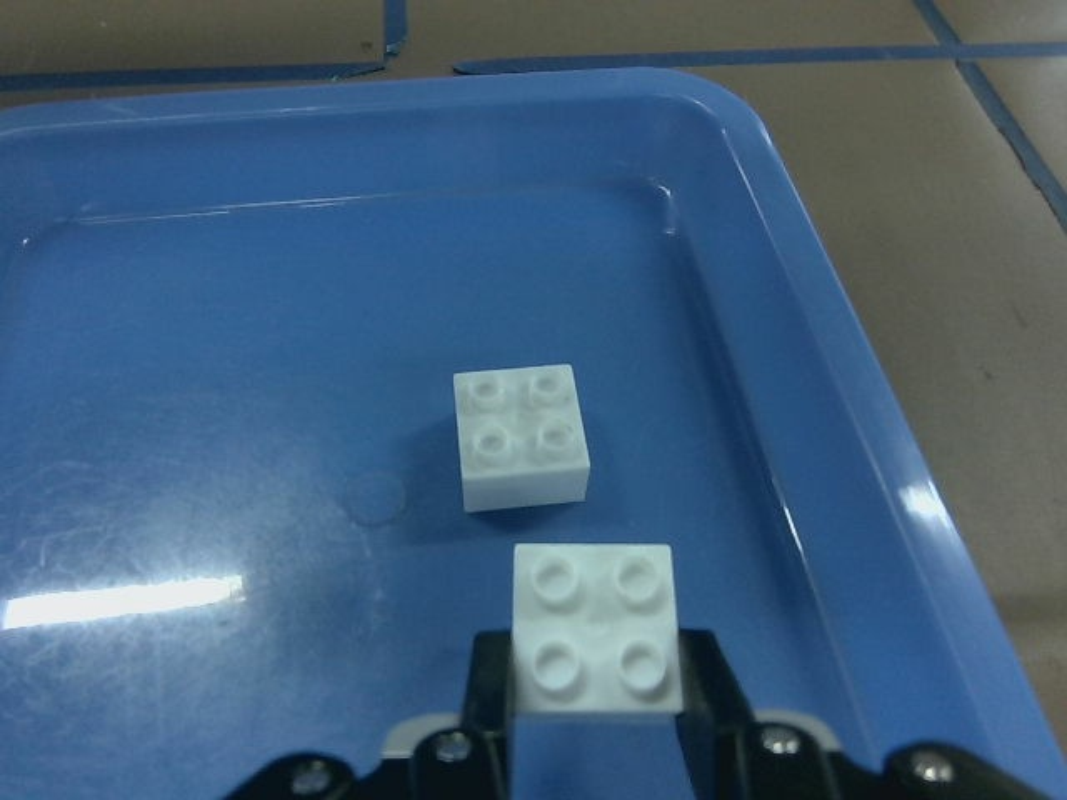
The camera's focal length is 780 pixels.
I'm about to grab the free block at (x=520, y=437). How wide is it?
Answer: roughly 1.2 in
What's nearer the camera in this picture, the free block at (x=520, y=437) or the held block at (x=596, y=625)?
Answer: the held block
